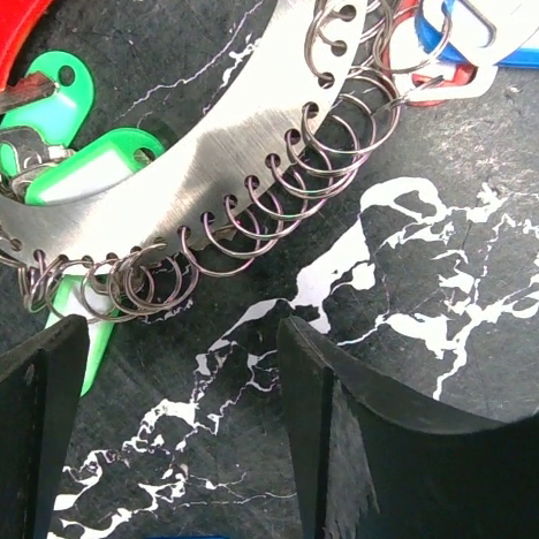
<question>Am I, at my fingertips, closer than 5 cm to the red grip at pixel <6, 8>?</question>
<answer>No</answer>
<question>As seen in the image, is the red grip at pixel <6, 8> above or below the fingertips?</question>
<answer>Above</answer>
